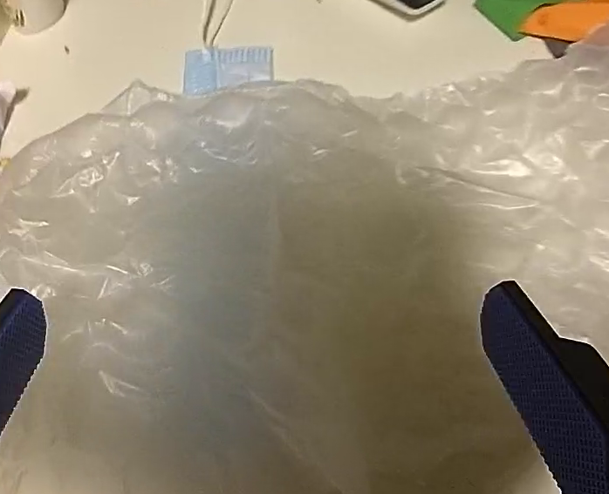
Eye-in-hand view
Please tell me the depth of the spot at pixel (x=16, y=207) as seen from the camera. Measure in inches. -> roughly 7.2 in
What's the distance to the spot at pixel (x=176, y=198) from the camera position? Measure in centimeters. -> roughly 18.7 cm
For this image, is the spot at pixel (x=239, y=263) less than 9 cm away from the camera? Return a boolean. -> false
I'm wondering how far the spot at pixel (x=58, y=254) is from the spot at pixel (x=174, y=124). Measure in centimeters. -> roughly 6.6 cm
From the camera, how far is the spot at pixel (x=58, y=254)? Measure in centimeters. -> roughly 17.7 cm
